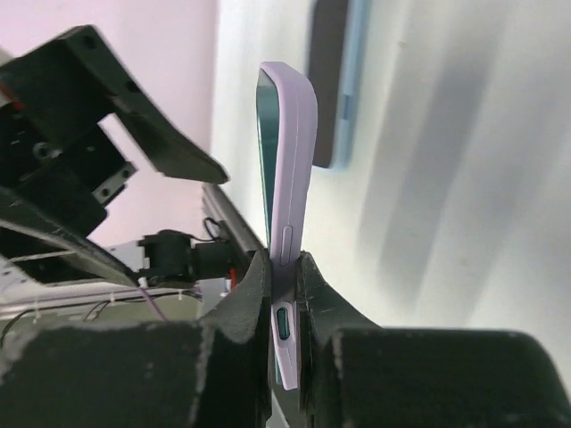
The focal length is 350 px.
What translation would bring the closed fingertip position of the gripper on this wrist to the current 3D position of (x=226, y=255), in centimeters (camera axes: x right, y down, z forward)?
(-10.4, 4.9, 43.3)

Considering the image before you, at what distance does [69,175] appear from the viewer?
0.713ft

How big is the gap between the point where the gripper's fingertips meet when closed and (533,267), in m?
0.110

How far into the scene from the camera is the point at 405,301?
0.754ft

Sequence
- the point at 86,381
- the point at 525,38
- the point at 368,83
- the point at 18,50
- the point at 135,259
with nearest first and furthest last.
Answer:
1. the point at 86,381
2. the point at 525,38
3. the point at 368,83
4. the point at 135,259
5. the point at 18,50

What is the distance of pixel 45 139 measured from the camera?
21.0 cm

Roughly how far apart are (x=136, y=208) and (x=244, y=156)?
396 millimetres

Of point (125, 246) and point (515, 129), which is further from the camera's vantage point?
point (125, 246)

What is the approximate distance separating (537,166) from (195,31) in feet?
2.424

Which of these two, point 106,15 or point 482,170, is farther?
point 106,15

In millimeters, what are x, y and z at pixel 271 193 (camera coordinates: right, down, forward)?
(-6, -8, 121)

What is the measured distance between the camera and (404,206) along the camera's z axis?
8.98 inches

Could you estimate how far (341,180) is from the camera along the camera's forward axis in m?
0.298

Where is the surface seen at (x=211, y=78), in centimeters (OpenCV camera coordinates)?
(-17.3, -30.5, 76.6)

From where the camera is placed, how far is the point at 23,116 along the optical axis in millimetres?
205

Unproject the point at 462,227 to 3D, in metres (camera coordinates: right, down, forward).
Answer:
(0.094, 0.006, 0.188)

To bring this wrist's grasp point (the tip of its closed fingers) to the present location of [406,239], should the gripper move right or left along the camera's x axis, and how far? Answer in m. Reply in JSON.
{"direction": "right", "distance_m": 0.077}

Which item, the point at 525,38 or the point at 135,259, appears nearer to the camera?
the point at 525,38

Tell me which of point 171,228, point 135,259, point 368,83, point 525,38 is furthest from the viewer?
point 171,228

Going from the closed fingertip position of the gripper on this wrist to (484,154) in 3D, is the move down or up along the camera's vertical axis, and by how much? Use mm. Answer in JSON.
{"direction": "up", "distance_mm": 48}

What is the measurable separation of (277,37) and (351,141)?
217 mm

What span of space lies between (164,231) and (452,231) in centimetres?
47.0

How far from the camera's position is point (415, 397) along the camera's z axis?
3.0 centimetres

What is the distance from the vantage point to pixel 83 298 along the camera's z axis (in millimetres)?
821

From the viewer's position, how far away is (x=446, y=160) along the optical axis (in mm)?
196

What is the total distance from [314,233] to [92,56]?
0.753 ft

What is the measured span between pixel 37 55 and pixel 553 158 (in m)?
0.269
